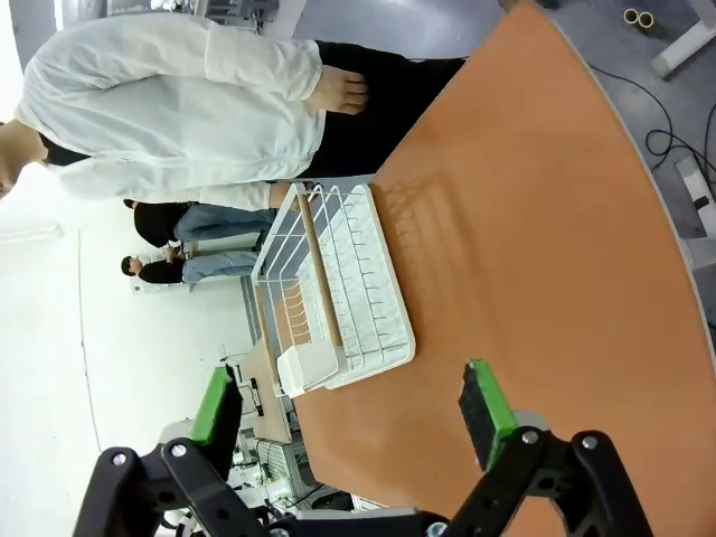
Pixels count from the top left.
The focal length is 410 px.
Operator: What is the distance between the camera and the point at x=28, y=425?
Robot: approximately 2.42 metres
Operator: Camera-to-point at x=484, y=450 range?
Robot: approximately 0.11 metres
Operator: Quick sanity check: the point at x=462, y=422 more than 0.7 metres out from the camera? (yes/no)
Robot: no
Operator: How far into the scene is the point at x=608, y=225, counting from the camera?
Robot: approximately 0.32 metres
